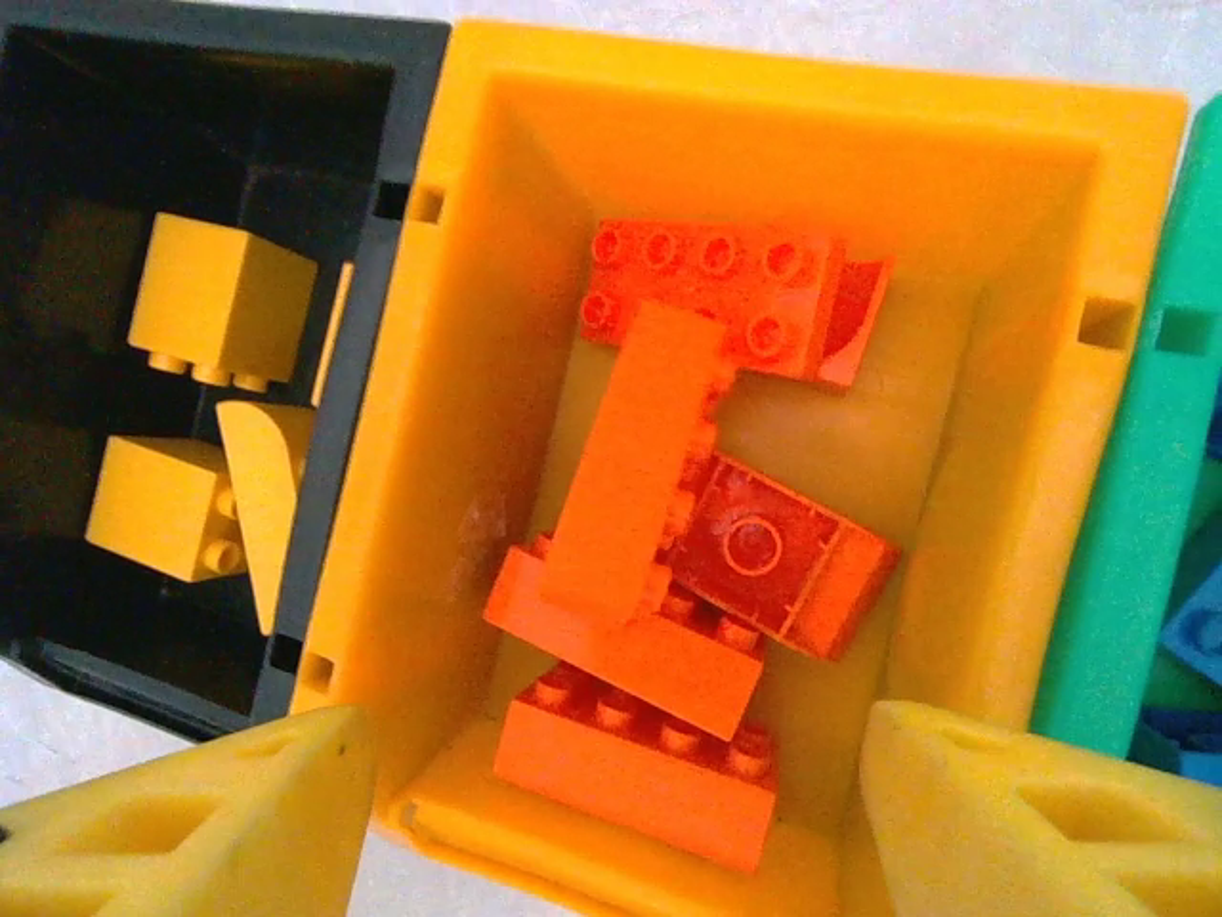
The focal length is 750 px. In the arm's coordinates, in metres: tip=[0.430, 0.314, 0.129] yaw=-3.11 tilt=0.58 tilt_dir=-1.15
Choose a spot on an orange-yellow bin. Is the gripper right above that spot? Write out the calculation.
Orange-yellow bin: at (1012, 195)
Spot straight below the gripper: (695, 643)
Error right in the image ≈ 0.061 m
Error up in the image ≈ 0.082 m
Image right, in the arm's axes = (cos(yaw), sin(yaw)) = (cos(-3.11), sin(-3.11)) = (-1.000, -0.032)
Image up, in the arm's axes = (-sin(yaw), cos(yaw)) = (0.032, -1.000)
Move = error right · image right + error up · image up = 0.061 · (-1.000, -0.032) + 0.082 · (0.032, -1.000) = (-0.058, -0.084) m
Target = tip + move = (0.430, 0.314) + (-0.058, -0.084) = (0.372, 0.230) m
Length of the move = √((-0.058)² + (-0.084)²) = 0.102 m
Lined up (within 0.02 m)? 0.102 ≥ 0.02, so no
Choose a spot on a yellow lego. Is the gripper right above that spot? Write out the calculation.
Yellow lego: at (222, 304)
Spot straight below the gripper: (695, 643)
Error right in the image ≈ -0.126 m
Error up in the image ≈ 0.087 m
Image right, in the arm's axes = (cos(yaw), sin(yaw)) = (cos(-3.11), sin(-3.11)) = (-1.000, -0.032)
Image up, in the arm's axes = (-sin(yaw), cos(yaw)) = (0.032, -1.000)
Move = error right · image right + error up · image up = -0.126 · (-1.000, -0.032) + 0.087 · (0.032, -1.000) = (0.129, -0.083) m
Target = tip + move = (0.430, 0.314) + (0.129, -0.083) = (0.559, 0.231) m
Length of the move = √(0.129² + (-0.083)²) = 0.153 m
Lined up (within 0.02 m)? 0.153 ≥ 0.02, so no
